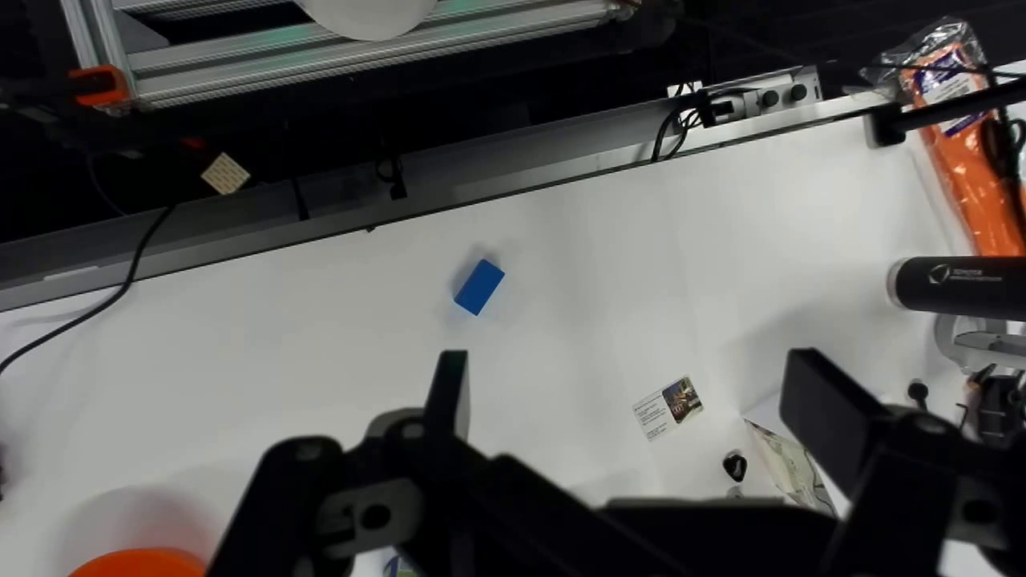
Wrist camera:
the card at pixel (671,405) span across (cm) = 5
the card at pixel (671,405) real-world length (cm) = 8
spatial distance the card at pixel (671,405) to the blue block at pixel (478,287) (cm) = 29
